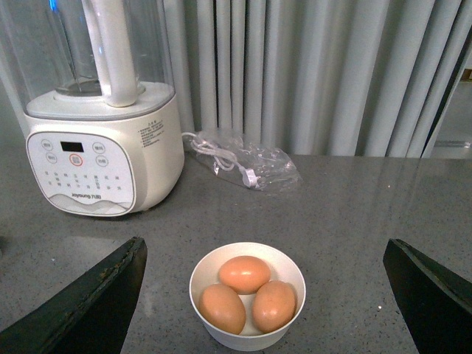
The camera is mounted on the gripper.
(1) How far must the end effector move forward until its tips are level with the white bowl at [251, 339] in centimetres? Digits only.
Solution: 8
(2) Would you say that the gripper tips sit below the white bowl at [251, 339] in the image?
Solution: no
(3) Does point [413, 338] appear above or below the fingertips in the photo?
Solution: below
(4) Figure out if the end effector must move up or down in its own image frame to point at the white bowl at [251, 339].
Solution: down
